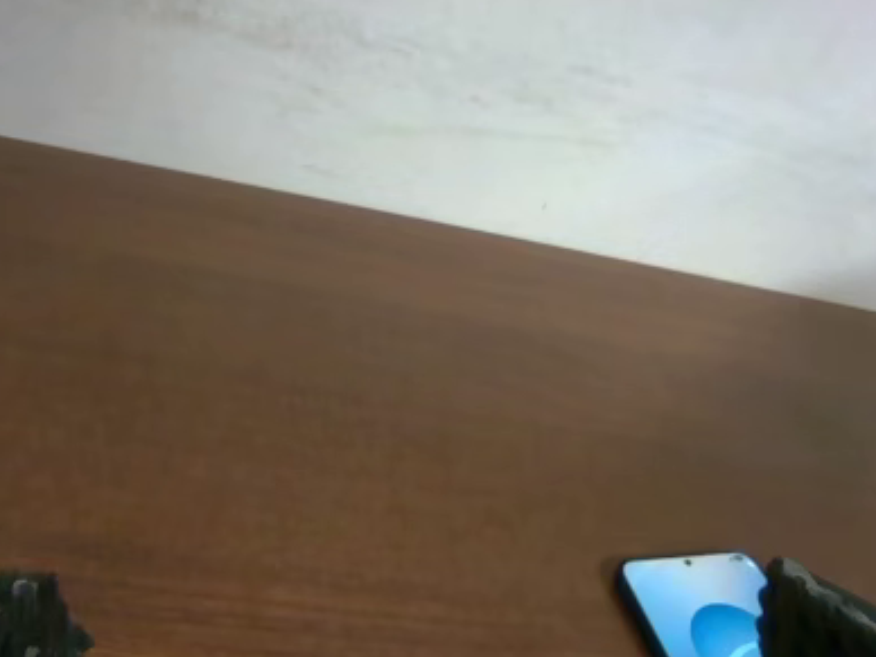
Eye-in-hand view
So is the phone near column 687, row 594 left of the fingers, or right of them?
right
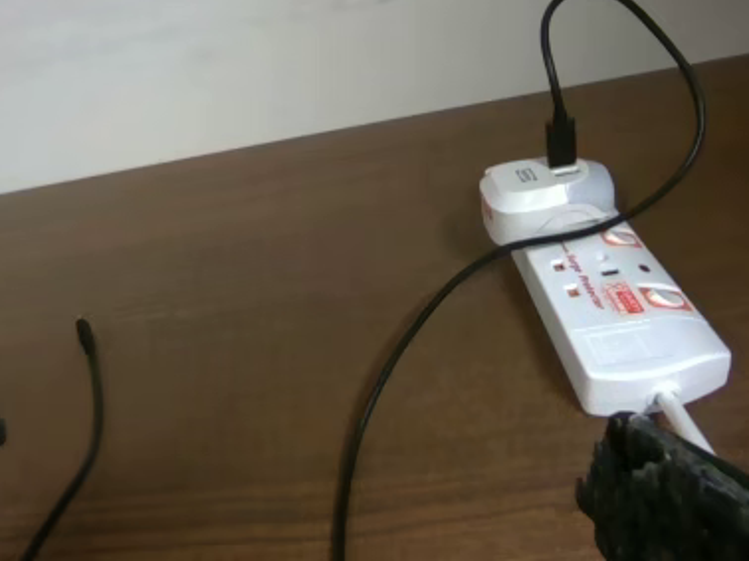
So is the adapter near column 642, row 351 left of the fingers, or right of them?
right
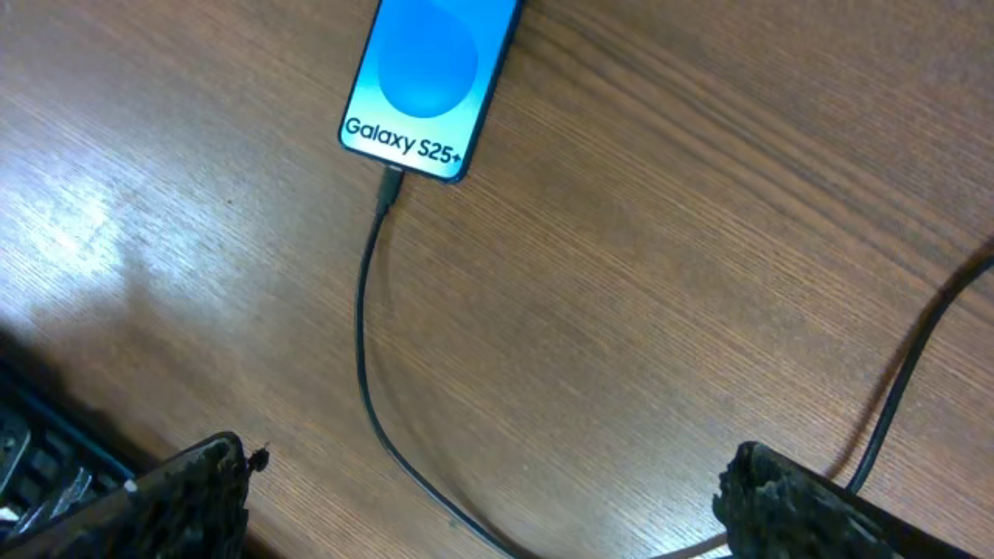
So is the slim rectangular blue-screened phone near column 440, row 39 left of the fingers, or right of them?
left
